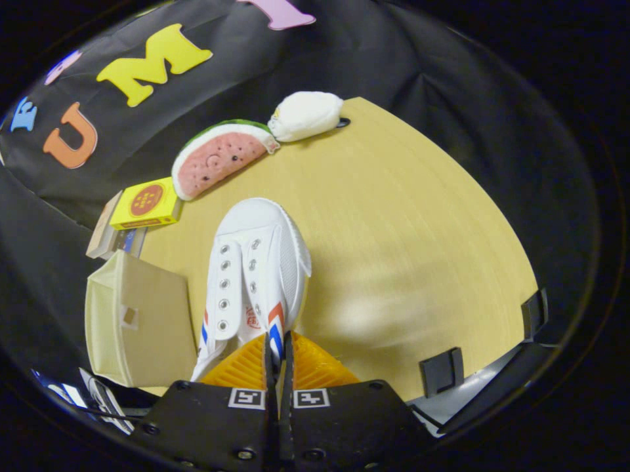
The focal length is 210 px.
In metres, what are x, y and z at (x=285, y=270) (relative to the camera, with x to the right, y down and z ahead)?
(-0.020, 0.027, 0.143)

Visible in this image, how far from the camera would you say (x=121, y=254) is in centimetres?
23.7

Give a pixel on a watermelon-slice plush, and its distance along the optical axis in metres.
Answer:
[217, 160], 0.427 metres

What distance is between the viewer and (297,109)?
1.271ft

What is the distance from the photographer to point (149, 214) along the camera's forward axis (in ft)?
1.478

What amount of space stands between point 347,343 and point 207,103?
32.62 inches

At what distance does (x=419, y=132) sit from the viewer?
0.386 meters

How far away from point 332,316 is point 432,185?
0.937 ft

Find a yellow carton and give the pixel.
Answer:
(146, 203)

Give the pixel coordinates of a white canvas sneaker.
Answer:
[253,275]

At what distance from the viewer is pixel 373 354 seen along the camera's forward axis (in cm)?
21.6

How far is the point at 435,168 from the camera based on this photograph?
1.060 ft

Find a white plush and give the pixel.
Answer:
(306, 115)

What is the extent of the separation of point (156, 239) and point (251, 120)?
0.558 metres

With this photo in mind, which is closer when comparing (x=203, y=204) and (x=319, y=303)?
(x=319, y=303)

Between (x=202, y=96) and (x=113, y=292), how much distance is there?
70.4cm

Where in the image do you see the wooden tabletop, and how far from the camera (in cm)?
(404,261), 26.9 cm

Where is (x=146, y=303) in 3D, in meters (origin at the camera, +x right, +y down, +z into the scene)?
(-0.265, 0.126, 0.241)

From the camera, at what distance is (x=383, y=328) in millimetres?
233

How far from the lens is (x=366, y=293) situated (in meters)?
0.266

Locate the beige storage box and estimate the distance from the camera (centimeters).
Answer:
[139,328], 19.9 centimeters

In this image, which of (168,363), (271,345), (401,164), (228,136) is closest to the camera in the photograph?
(271,345)

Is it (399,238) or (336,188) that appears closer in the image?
(399,238)
